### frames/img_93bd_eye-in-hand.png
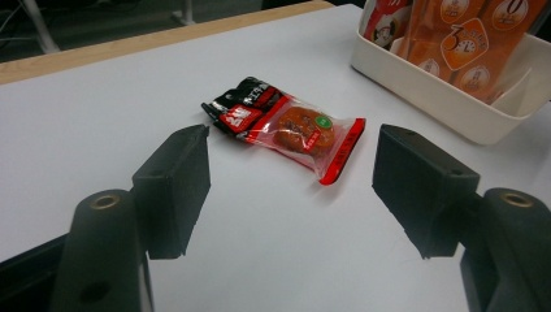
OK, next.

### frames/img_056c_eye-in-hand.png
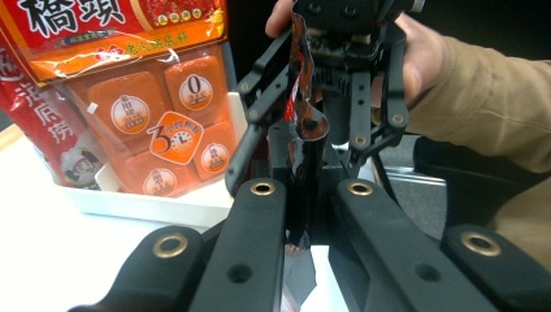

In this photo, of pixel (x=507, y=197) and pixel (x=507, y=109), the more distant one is pixel (x=507, y=197).
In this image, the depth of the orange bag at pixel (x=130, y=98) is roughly 25.7 centimetres.
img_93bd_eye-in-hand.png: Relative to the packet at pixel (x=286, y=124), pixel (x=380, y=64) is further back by 9.0 centimetres.
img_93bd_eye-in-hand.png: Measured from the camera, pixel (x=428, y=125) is 35.0 centimetres away.
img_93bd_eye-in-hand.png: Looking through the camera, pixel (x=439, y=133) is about 34.3 centimetres away.
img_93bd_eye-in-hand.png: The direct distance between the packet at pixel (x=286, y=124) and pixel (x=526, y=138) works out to 33.2 centimetres.
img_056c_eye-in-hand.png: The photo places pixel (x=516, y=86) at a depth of 26.4 centimetres.
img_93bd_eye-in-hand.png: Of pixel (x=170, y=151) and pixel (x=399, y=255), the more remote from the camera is pixel (x=399, y=255).
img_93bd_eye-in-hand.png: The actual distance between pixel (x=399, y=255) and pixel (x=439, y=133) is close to 19.0 centimetres.
